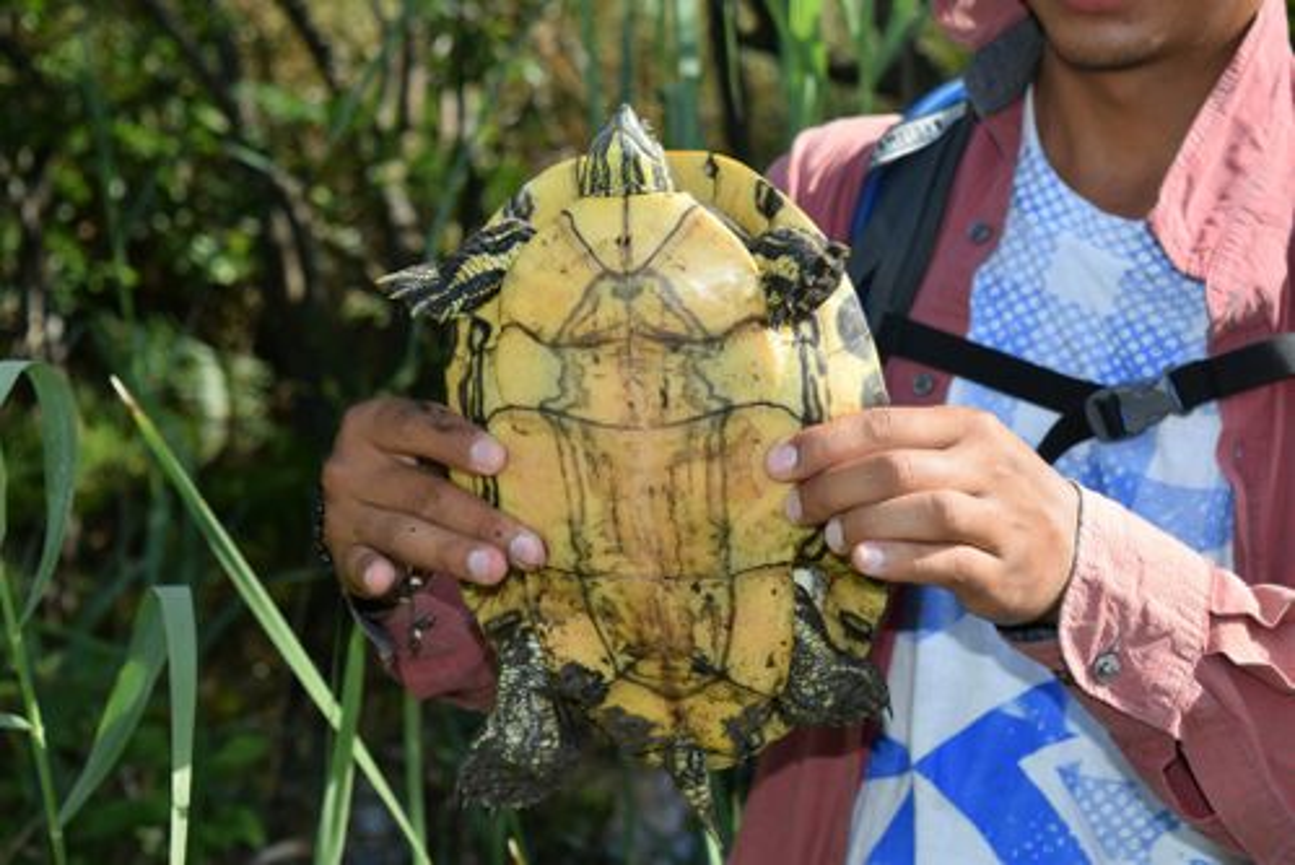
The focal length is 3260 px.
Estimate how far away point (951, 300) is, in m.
1.671
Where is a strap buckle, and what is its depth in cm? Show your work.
Pixel: (1132, 409)
Edges: (1088, 419), (1176, 396)
Apparent span = √((1176 - 1088)² + (419 - 396)²) = 91 px
Real span ≈ 4.4 cm
Distance = focal length · real span / apparent span = 3260 · 4.4 / 91 = 157.6 cm
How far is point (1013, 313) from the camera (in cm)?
166.5
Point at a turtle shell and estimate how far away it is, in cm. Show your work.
Pixel: (660, 466)
Edges: (670, 154), (676, 772)
Apparent span = √((676 - 670)² + (772 - 154)²) = 618 px
Real span ≈ 28.2 cm
Distance = focal length · real span / apparent span = 3260 · 28.2 / 618 = 148.8 cm
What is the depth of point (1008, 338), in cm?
166.0
